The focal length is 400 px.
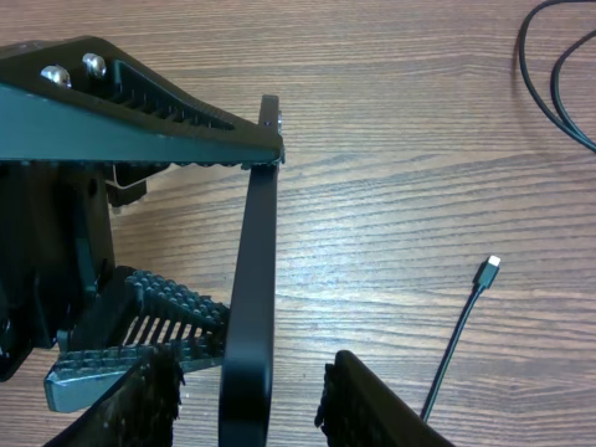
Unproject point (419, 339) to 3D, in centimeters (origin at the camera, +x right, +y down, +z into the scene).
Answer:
(9.5, 9.2, 33.0)

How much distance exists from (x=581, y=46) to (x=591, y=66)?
22 millimetres

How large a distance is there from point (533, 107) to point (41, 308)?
0.417 meters

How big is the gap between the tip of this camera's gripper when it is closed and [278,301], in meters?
0.241

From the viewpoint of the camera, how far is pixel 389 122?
377 mm

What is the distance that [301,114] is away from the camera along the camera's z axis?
1.235 feet

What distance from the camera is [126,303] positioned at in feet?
0.548

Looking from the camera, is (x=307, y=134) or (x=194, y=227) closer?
(x=194, y=227)

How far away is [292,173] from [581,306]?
0.256m

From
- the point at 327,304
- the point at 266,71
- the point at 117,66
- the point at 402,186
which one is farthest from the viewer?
the point at 266,71

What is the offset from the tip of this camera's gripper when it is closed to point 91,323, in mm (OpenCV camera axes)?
(-73, 6, 59)

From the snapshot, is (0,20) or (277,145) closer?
(277,145)

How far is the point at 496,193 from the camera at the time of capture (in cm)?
36.3

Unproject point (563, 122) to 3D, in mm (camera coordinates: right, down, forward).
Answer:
(237, -91, 383)

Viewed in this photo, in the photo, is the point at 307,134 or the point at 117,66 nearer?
the point at 117,66

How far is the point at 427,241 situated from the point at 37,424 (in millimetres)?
350

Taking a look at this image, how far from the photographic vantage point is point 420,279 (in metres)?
0.342

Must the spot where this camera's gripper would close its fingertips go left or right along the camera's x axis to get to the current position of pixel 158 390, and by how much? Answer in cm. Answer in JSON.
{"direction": "left", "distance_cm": 1.7}

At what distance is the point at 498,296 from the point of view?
1.120 feet

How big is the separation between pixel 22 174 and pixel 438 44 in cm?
39.3

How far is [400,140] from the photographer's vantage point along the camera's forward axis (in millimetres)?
372

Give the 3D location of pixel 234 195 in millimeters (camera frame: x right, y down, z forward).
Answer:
(-57, -25, 353)

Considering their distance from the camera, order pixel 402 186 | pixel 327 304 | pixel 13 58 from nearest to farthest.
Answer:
pixel 13 58 → pixel 327 304 → pixel 402 186

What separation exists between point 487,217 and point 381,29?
8.12 inches

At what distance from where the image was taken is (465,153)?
37.1 centimetres

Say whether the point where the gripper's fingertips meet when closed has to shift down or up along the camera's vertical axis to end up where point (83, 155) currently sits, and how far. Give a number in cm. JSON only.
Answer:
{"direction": "up", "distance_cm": 5.1}

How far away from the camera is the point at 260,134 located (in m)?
0.118
